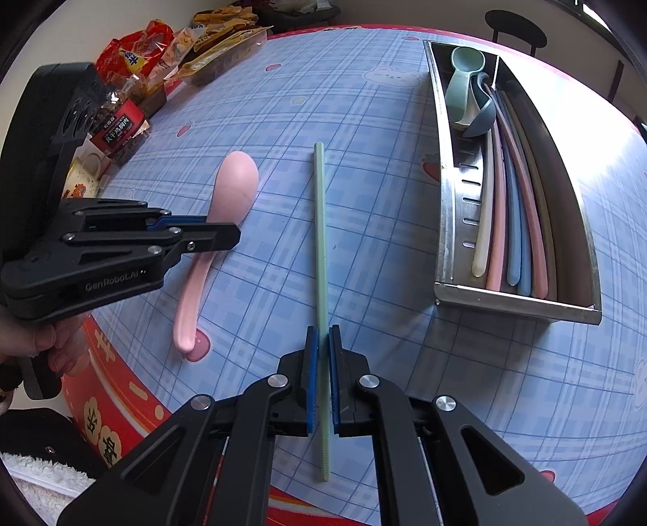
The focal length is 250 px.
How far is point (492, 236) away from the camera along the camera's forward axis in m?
0.125

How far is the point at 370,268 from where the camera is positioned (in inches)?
5.49

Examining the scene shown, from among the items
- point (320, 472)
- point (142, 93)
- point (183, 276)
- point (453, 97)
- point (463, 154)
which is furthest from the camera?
point (142, 93)

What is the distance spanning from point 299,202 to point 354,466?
0.553ft

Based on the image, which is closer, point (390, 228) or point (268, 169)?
point (390, 228)

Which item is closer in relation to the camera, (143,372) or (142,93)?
(143,372)

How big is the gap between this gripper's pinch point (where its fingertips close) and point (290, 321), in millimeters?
23

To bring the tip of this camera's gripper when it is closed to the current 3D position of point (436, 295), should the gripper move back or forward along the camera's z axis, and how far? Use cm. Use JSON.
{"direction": "back", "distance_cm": 4.3}

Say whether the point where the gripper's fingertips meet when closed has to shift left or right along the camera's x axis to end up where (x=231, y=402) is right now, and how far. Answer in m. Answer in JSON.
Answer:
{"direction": "left", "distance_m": 0.031}

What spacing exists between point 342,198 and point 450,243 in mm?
87

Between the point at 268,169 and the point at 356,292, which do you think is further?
the point at 268,169

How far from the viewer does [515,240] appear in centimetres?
11.5

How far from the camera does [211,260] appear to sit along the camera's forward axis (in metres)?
0.161

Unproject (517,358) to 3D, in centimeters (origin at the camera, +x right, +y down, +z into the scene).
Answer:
(10.8, 4.9, 9.9)

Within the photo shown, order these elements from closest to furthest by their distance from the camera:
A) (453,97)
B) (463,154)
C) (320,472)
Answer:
(320,472) → (453,97) → (463,154)

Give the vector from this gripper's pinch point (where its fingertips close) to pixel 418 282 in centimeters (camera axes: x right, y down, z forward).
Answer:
(5.2, -3.0, 0.1)

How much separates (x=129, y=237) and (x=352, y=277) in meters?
0.119

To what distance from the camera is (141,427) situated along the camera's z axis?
13.5cm

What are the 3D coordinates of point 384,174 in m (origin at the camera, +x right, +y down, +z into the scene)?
(0.043, -0.065, 0.159)

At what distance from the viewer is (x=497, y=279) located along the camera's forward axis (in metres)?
0.112

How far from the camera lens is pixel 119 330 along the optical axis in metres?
0.174

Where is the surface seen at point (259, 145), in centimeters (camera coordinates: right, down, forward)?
(-5.7, -11.3, 20.3)

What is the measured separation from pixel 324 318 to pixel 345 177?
9.8 centimetres

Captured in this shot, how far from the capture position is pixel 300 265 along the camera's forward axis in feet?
0.494

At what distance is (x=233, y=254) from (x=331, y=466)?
14.8 centimetres

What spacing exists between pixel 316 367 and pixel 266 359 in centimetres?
5.6

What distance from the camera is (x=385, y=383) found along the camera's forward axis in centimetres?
7.4
